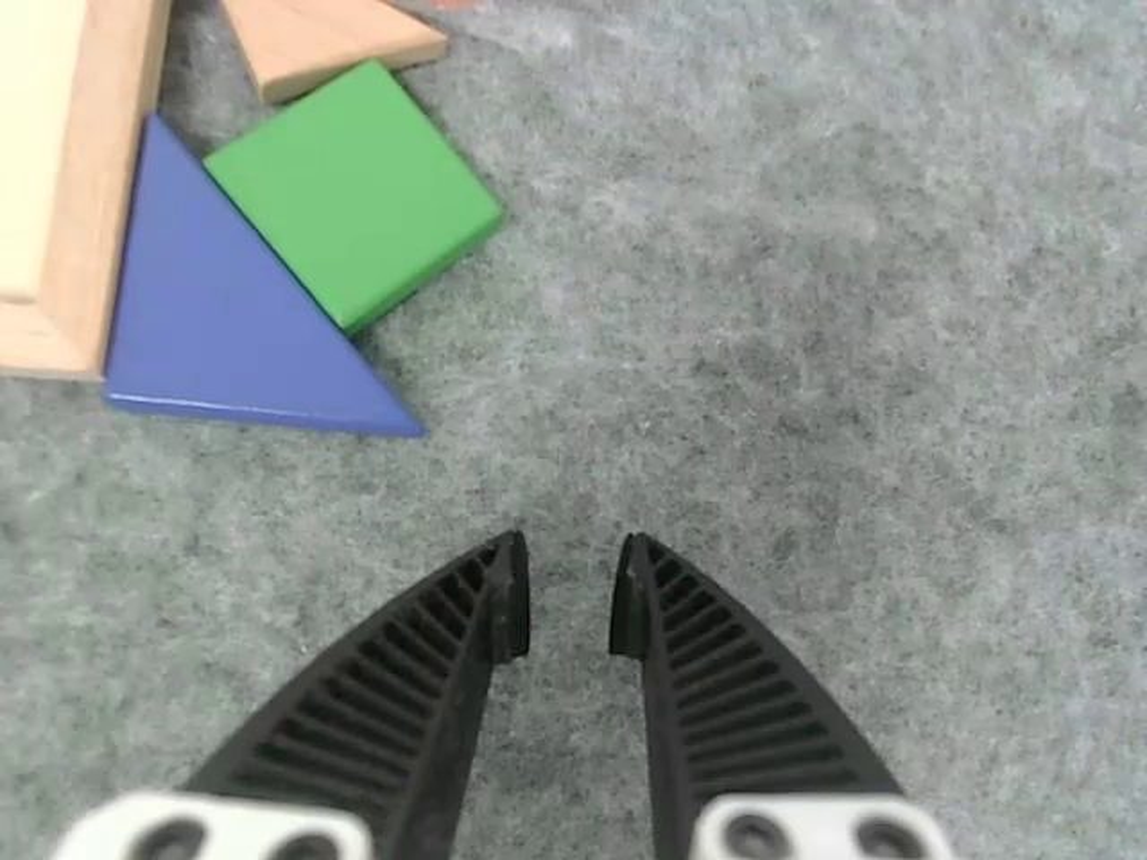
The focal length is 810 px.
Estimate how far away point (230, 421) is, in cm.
12.9
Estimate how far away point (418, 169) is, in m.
0.140
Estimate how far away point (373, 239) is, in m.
0.136
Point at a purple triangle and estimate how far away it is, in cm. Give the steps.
Location: (224, 321)
Endpoints: (129, 408), (289, 272)
Size in the image = √((289 - 129)² + (408 - 272)²) = 210 px
Physical size ≈ 3.2 cm
Depth = focal length × physical size / size in the image = 810 × 3.2 / 210 = 12.3 cm
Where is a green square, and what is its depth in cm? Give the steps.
Location: (353, 189)
Endpoints: (286, 107), (431, 278)
Size in the image = √((431 - 286)² + (278 - 107)²) = 224 px
Physical size ≈ 3.7 cm
Depth = focal length × physical size / size in the image = 810 × 3.7 / 224 = 13.4 cm
